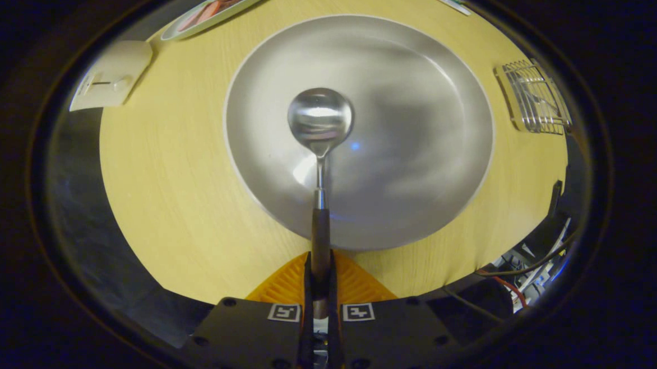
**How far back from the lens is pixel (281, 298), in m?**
0.076 metres from the camera.

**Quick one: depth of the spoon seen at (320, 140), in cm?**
12.7 centimetres, roughly.

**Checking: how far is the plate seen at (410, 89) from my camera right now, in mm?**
120 millimetres or so.

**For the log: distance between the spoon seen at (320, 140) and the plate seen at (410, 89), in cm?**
Roughly 8.9 centimetres in a straight line.

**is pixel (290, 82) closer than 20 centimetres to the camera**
yes

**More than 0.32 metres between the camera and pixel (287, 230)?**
no

